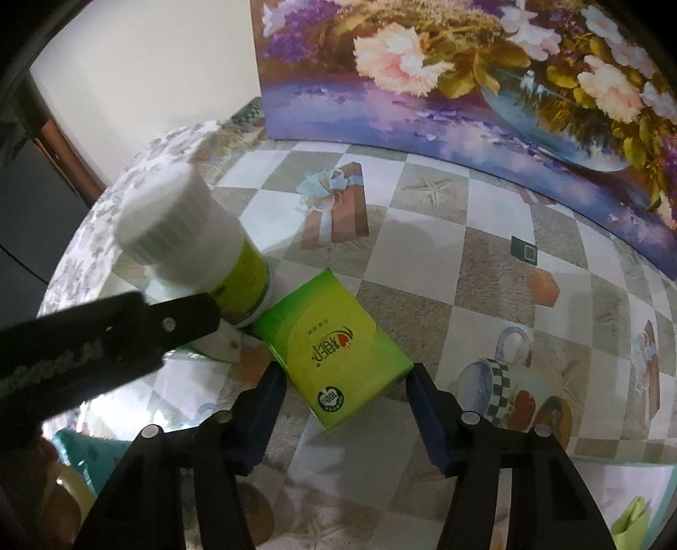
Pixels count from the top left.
the bottle at (182,224) ↔ the surface at (403,486) distance = 170 mm
distance between the surface at (394,100) and the surface at (408,120) = 24 mm
proximity winner the bottle at (182,224) vs the surface at (344,223) = the bottle at (182,224)
lens-to-surface at (408,120) distance = 195 mm
the surface at (247,424) range from camera = 70 mm
